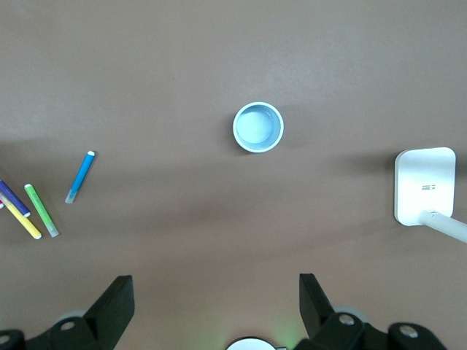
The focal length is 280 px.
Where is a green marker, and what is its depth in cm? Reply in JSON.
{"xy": [31, 192], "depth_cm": 62.8}
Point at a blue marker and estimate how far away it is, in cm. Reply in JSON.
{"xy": [90, 157], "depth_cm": 61.0}
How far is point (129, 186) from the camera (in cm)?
63.4
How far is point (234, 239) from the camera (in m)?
0.65
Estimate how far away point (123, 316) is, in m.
0.14
